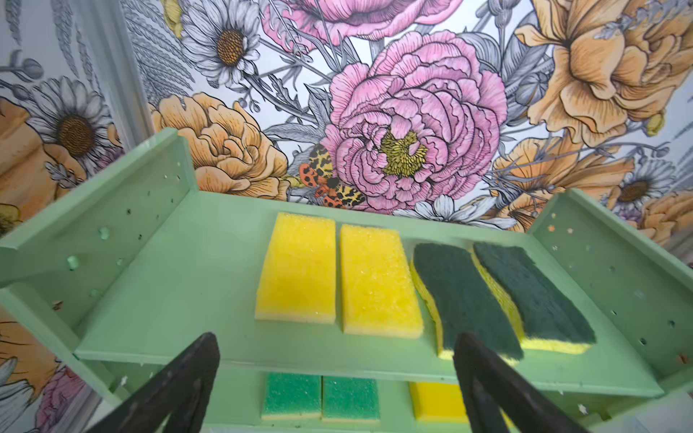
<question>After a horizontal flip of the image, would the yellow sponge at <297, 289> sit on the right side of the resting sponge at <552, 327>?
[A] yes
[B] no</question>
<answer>[A] yes</answer>
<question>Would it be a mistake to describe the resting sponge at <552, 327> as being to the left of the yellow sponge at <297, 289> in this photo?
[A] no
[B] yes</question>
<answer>[B] yes</answer>
